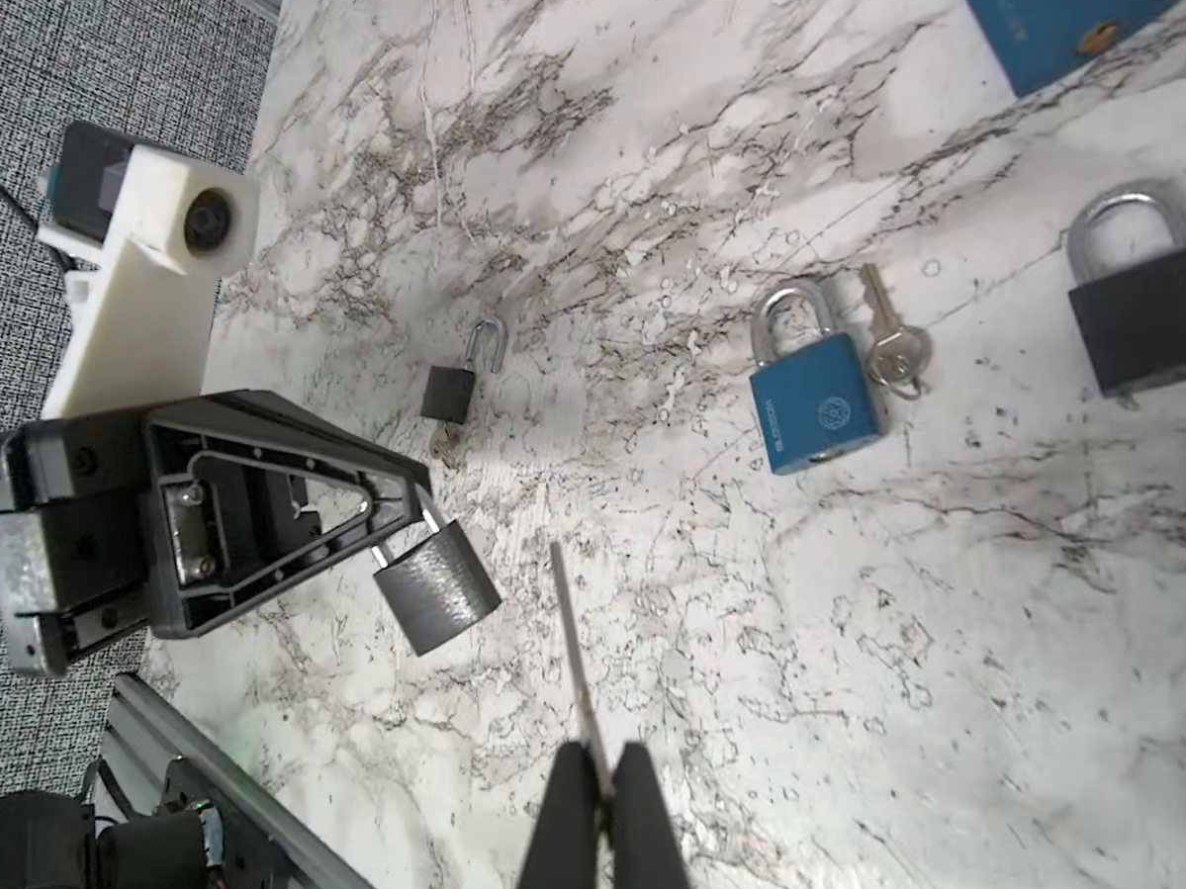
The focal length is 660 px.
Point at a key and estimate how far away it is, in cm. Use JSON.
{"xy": [901, 343], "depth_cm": 21.4}
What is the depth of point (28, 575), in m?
0.175
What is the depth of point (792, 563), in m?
0.226
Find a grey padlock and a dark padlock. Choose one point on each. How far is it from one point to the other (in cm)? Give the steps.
Grey padlock: at (433, 582), depth ≈ 19.9 cm
Dark padlock: at (1165, 326), depth ≈ 16.3 cm
Offset in the image plane ≈ 20.2 cm
Depth offset = 19.9 − 16.3 = 3.6 cm
Distance = √(offset in the image plane² + depth offset²) = √(20.2² + 3.6²) = 20.5 cm
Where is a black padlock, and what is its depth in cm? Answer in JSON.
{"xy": [453, 381], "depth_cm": 36.3}
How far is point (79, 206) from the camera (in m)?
0.196
